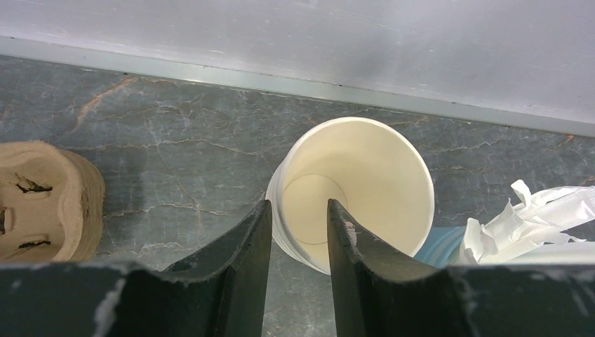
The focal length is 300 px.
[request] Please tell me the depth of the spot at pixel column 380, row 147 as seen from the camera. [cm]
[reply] Looks like 19.2 centimeters.
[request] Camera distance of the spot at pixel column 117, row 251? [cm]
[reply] Close to 29.6 centimeters.
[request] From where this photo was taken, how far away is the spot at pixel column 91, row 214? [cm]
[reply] Approximately 24.1 centimeters.
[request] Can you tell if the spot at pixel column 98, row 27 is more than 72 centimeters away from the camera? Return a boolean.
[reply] false
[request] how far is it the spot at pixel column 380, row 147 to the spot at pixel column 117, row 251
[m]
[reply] Roughly 0.271 meters in a straight line.
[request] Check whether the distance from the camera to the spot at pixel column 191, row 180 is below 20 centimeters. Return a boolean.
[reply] false
